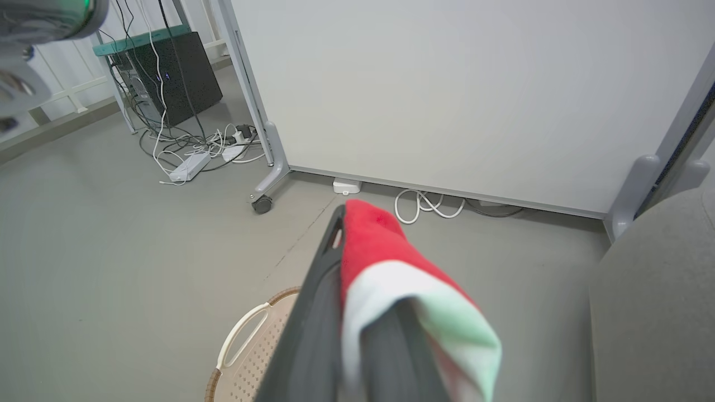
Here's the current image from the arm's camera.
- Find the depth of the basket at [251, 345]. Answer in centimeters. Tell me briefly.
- Along the camera's viewing axis, the basket at [251, 345] is 44.2 cm out.
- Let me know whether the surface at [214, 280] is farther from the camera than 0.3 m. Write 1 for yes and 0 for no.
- 1
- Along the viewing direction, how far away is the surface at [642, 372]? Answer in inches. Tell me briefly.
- The camera is separated from the surface at [642, 372] by 10.0 in.
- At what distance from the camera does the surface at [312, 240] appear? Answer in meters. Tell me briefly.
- The surface at [312, 240] has a depth from the camera of 0.771 m.
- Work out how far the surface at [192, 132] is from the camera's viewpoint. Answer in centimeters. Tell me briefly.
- Along the camera's viewing axis, the surface at [192, 132] is 162.1 cm out.
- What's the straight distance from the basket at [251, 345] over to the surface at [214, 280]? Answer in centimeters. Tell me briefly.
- The Euclidean distance from the basket at [251, 345] to the surface at [214, 280] measures 33.3 cm.
